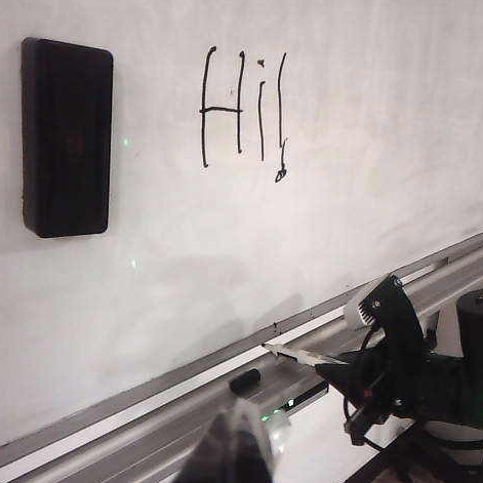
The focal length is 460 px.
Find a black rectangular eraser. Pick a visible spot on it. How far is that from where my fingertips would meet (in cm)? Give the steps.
Where the fingertips would meet: pixel (228, 428), depth ≈ 9.5 cm
Black rectangular eraser: pixel (66, 77), depth ≈ 29.2 cm
Forward = object depth - fingertip depth = 29.2 - 9.5 = 19.7 cm
Right of the fingertips ≈ -12.1 cm
Down from the fingertips ≈ -14.1 cm
Total distance = sqrt(forward^2 + right^2 + down^2) = sqrt(19.7^2 + (-12.1)^2 + (-14.1)^2) = 27.1 cm
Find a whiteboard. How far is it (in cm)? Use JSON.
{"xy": [424, 103], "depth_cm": 60.7}
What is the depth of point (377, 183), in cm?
59.6
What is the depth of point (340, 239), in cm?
58.1
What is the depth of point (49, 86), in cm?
28.8
